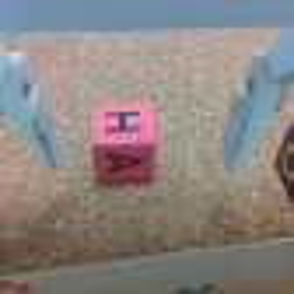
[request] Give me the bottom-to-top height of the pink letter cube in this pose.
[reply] 3.8 cm
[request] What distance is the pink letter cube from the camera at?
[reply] 20.6 cm
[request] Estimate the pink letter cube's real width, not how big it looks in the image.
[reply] 3.5 cm
